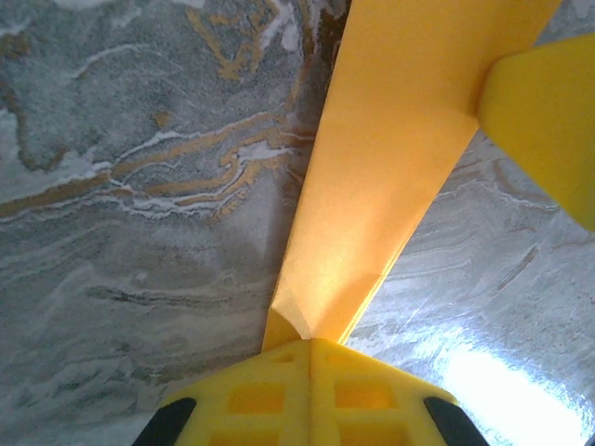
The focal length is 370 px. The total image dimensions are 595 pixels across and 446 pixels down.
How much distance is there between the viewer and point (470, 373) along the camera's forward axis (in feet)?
0.471

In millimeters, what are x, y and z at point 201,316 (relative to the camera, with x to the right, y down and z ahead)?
(-21, 19, 76)

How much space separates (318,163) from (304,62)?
0.020 m

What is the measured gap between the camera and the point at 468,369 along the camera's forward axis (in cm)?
14.1

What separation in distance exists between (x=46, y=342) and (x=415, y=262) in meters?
0.088

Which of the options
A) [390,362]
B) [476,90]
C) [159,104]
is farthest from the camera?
[390,362]

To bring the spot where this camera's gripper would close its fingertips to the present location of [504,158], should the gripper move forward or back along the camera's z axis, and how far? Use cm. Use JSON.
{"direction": "forward", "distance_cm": 2.0}

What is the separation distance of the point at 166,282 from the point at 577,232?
0.546 feet

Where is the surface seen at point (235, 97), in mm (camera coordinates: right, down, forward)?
(-12, -23, 66)

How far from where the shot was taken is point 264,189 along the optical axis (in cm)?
7.4

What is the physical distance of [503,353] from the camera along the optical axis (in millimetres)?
153

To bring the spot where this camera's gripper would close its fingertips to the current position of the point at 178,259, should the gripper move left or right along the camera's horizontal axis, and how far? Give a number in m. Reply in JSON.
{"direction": "left", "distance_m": 0.025}

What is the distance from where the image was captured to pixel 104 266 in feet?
0.208

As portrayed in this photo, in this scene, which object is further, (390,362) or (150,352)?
(390,362)

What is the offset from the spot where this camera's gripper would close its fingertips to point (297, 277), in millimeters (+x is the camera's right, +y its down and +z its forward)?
(-2, -23, -10)

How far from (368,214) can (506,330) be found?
10.1cm

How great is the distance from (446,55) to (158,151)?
0.064m

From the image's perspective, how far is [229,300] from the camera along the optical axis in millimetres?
78

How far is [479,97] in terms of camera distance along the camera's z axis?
0.087 m

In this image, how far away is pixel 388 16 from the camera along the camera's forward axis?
0.073 m

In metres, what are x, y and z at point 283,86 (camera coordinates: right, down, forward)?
(-0.004, -0.026, 0.070)

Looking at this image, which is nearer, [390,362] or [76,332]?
[76,332]

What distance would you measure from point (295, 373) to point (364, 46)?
0.218 ft

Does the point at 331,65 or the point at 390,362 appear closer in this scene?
the point at 331,65

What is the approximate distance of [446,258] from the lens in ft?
0.370

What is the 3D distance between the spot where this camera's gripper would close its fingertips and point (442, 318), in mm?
54

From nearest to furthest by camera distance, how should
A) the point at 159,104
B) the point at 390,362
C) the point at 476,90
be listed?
the point at 159,104 < the point at 476,90 < the point at 390,362
